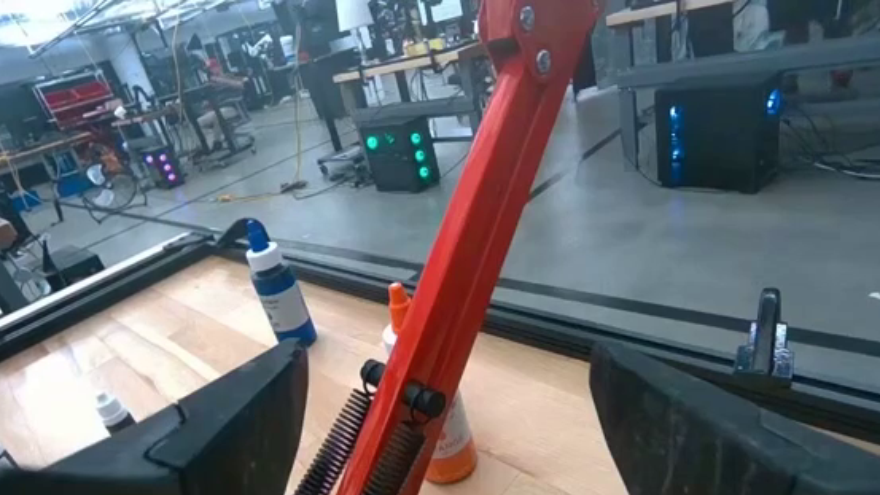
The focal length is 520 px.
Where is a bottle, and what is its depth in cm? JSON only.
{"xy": [274, 280], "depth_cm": 42.9}
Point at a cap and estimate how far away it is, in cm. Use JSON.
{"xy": [112, 413], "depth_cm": 38.4}
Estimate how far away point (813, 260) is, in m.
1.83
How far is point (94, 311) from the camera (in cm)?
68.3
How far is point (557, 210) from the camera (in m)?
2.75
